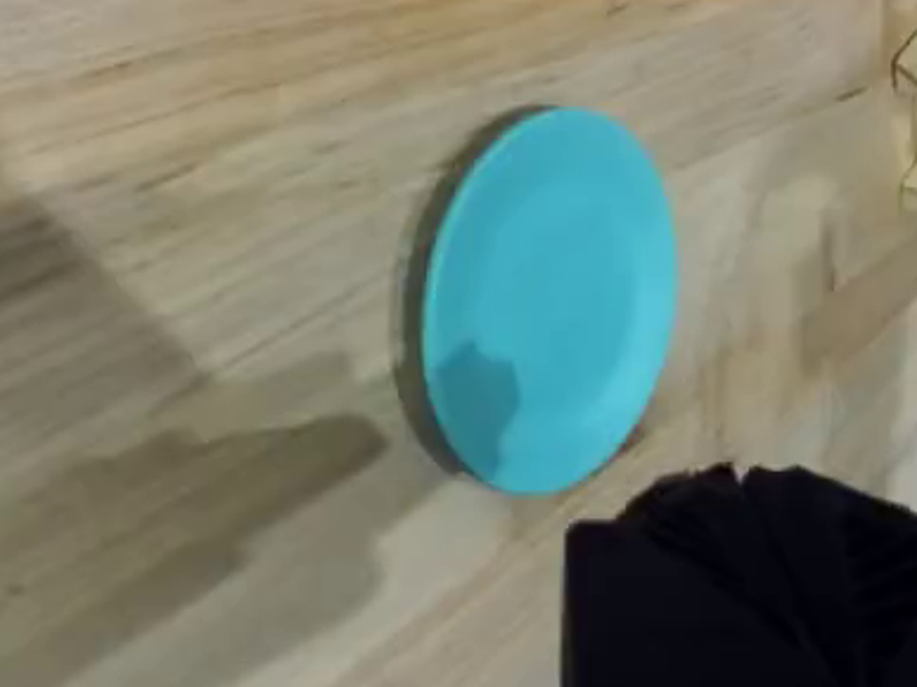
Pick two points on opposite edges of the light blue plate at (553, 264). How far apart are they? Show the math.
True size ≈ 11.2 cm
Edge pixels: (548, 112), (548, 491)
Size in the image = 491 - 112 = 379 px
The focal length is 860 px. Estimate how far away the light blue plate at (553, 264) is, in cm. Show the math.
Depth = focal length × true size / size in the image = 860 × 11.2 / 379 = 25.4 cm
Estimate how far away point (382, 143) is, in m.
0.208
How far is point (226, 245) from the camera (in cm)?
18.3
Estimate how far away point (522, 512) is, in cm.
27.9
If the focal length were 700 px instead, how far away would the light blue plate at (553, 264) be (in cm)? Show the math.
Depth = focal length × true size / size in the image = 700 × 11.2 / 379 = 20.7 cm
